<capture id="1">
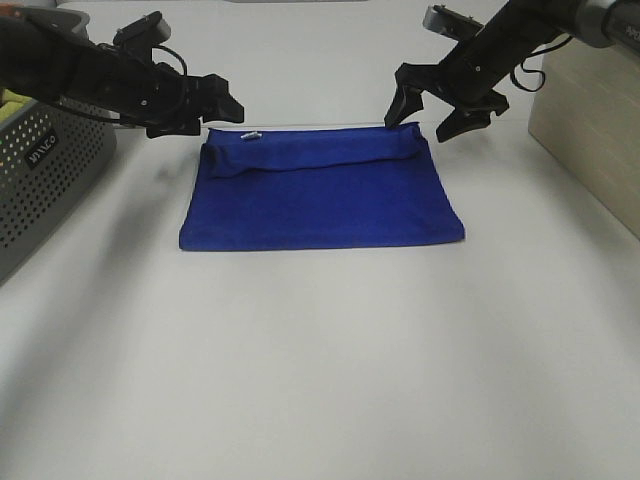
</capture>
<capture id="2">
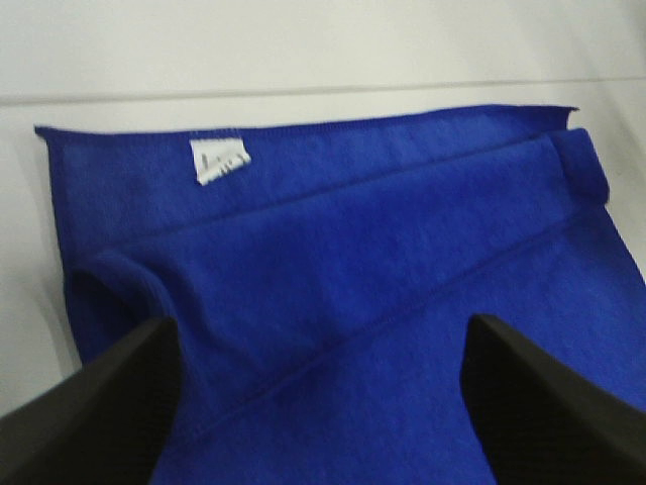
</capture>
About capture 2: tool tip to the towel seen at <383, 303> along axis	109 millimeters
